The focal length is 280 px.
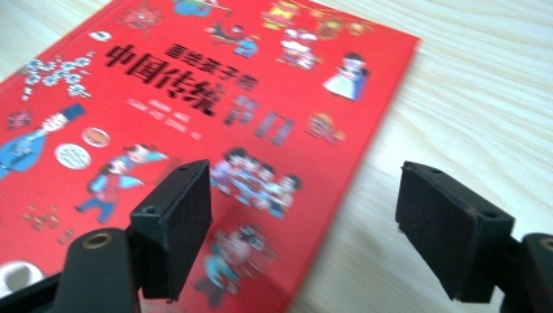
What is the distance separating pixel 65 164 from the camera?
0.121 metres

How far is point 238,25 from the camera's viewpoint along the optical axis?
16.0 centimetres

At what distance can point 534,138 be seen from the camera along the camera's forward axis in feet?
0.447

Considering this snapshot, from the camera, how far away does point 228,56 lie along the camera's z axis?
0.149 m

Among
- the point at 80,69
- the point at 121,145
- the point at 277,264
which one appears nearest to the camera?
the point at 277,264

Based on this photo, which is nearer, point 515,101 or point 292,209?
point 292,209

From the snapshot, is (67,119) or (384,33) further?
(384,33)

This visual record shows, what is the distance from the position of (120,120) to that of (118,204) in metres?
0.041

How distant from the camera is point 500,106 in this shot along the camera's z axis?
5.73 inches

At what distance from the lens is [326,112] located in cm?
13.2

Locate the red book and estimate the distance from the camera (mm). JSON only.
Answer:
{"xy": [196, 98], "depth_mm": 137}

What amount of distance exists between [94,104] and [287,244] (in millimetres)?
112

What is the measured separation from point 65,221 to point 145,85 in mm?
70

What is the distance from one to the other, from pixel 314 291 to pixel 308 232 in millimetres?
22

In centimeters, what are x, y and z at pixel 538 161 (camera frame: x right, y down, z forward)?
(12.2, 0.2, 13.1)

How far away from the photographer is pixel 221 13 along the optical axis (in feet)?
0.542

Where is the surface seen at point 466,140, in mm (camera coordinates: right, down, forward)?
(92, -8, 136)

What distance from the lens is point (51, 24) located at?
17.9cm
